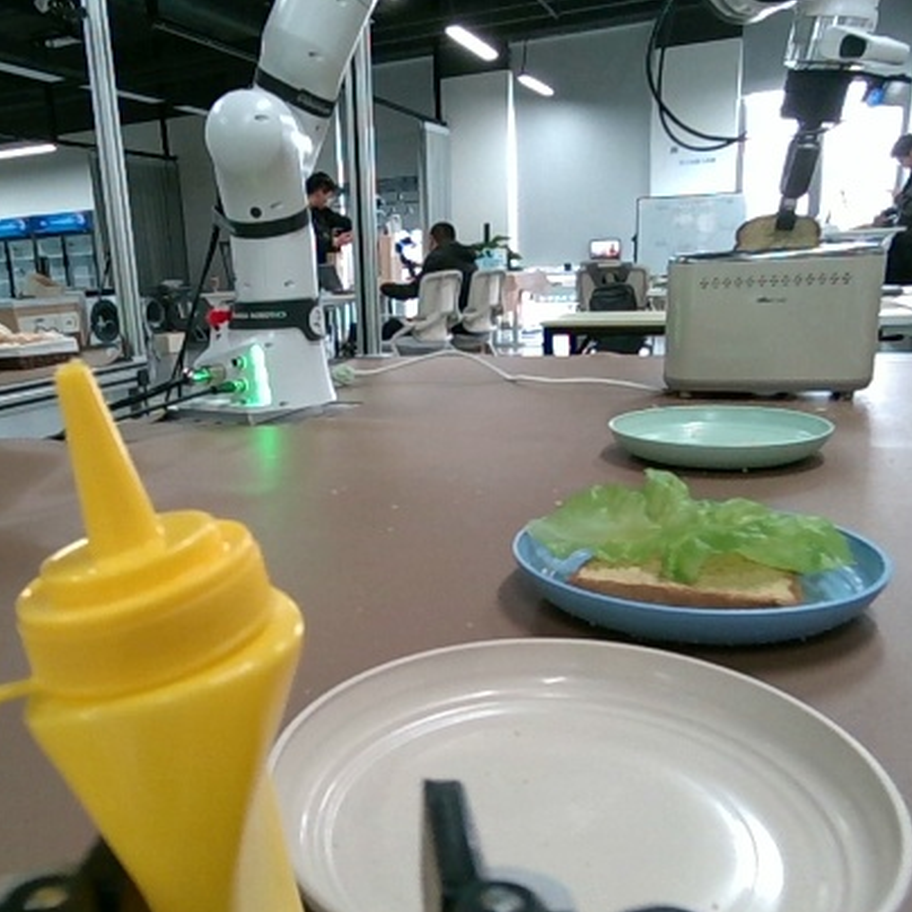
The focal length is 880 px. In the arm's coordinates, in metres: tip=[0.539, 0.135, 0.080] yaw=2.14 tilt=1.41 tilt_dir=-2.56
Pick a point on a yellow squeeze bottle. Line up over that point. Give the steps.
Yellow squeeze bottle: pixel (161, 637)
Going straight down, the gripper lands: below the image
Offset right in the image ≈ -0.012 m
Offset up in the image ≈ -0.035 m, ignoring height (the point only appears above the landing spot because of the viewpoint)
Image right, in the arm's axes = (cos(yaw), sin(yaw)) = (cos(2.14), sin(2.14)) = (-0.539, 0.842)
Image up, in the arm's axes = (-sin(yaw), cos(yaw)) = (-0.842, -0.539)
Move = offset right × image right + offset up × image up = -0.012 × (-0.539, 0.842) + (-0.035) × (-0.842, -0.539) = (0.036, 0.009) m
New position = tip + move = (0.539, 0.135) + (0.036, 0.009) = (0.575, 0.144) m
Length of the move = √(0.036² + 0.009²) = 0.037 m
Already lined up (within 0.02 m)? 0.037 ≥ 0.02, so no
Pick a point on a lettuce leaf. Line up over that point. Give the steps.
Lettuce leaf: pixel (621, 524)
Going straight down, the gripper lands: below the image
Offset right in the image ≈ 0.164 m
Offset up in the image ≈ 0.342 m
Image right, in the arm's axes = (cos(yaw), sin(yaw)) = (cos(2.14), sin(2.14)) = (-0.539, 0.842)
Image up, in the arm's axes = (-sin(yaw), cos(yaw)) = (-0.842, -0.539)
Move = offset right × image right + offset up × image up = 0.164 × (-0.539, 0.842) + 0.342 × (-0.842, -0.539) = (-0.376, -0.046) m
New position = tip + move = (0.539, 0.135) + (-0.376, -0.046) = (0.163, 0.089) m
Length of the move = √((-0.376)² + (-0.046)²) = 0.379 m
Already lined up (within 0.02 m)? 0.379 ≥ 0.02, so no
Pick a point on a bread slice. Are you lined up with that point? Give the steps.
Bread slice: pixel (732, 583)
Going straight down, the gripper lands: below the image
Offset right in the image ≈ 0.201 m
Offset up in the image ≈ 0.275 m
Image right, in the arm's axes = (cos(yaw), sin(yaw)) = (cos(2.14), sin(2.14)) = (-0.539, 0.842)
Image up, in the arm's axes = (-sin(yaw), cos(yaw)) = (-0.842, -0.539)
Move = offset right × image right + offset up × image up = 0.201 × (-0.539, 0.842) + 0.275 × (-0.842, -0.539) = (-0.340, 0.021) m
New position = tip + move = (0.539, 0.135) + (-0.340, 0.021) = (0.199, 0.156) m
Length of the move = √((-0.340)² + 0.021²) = 0.341 m
Lined up (within 0.02 m)? 0.341 ≥ 0.02, so no
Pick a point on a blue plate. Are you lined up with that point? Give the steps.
Blue plate: pixel (838, 594)
Going straight down, the gripper lands: below the image
Offset right in the image ≈ 0.249 m
Offset up in the image ≈ 0.261 m
Image right, in the arm's axes = (cos(yaw), sin(yaw)) = (cos(2.14), sin(2.14)) = (-0.539, 0.842)
Image up, in the arm's axes = (-sin(yaw), cos(yaw)) = (-0.842, -0.539)
Move = offset right × image right + offset up × image up = 0.249 × (-0.539, 0.842) + 0.261 × (-0.842, -0.539) = (-0.354, 0.069) m
New position = tip + move = (0.539, 0.135) + (-0.354, 0.069) = (0.185, 0.204) m
Length of the move = √((-0.354)² + 0.069²) = 0.361 m
Lined up (within 0.02 m)? 0.361 ≥ 0.02, so no
